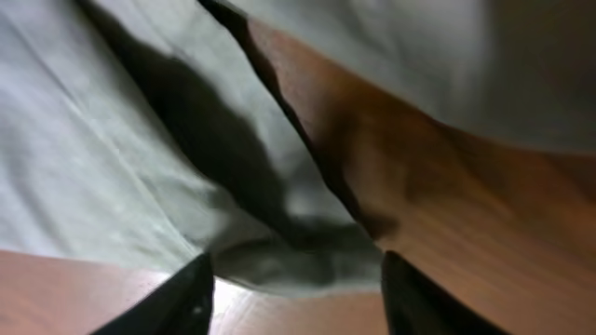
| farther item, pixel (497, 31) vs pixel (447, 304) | Pixel (497, 31). |
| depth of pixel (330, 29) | 10 centimetres. |
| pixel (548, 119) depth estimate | 10 centimetres. |
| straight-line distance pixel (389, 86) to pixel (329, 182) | 4 centimetres. |
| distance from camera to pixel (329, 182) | 12 centimetres. |
